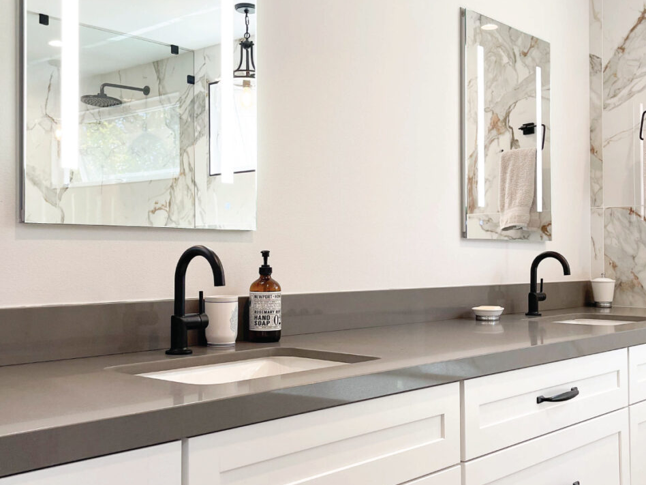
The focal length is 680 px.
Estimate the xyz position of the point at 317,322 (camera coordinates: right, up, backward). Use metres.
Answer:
(-0.01, -0.22, -1.82)

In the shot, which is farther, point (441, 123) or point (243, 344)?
point (441, 123)

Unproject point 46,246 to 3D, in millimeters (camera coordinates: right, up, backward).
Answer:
(-539, -8, -1316)

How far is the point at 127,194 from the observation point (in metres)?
1.43

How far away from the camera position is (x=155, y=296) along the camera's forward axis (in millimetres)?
1488

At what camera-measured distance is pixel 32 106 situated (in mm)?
1295

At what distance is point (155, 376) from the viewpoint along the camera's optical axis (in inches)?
49.7

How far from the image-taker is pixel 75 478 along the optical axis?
2.53 feet

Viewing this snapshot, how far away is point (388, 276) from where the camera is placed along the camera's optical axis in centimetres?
206

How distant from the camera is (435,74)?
2.27 m

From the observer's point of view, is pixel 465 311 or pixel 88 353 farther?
pixel 465 311

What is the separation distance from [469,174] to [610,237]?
98 cm

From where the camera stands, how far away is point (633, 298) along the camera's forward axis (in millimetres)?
2913

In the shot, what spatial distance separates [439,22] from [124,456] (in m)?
1.89

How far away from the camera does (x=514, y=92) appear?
8.52 feet

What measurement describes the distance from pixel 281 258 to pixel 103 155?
550 mm

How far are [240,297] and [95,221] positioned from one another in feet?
1.35

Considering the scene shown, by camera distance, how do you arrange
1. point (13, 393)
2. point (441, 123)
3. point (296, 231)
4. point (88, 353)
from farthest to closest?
point (441, 123)
point (296, 231)
point (88, 353)
point (13, 393)

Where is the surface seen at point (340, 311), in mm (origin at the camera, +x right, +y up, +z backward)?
(48, -192, -1884)

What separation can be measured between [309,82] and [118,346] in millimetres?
884

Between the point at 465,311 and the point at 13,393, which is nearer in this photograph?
the point at 13,393

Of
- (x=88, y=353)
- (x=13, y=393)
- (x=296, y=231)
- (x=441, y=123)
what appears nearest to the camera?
(x=13, y=393)

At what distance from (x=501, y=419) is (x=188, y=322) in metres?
0.70
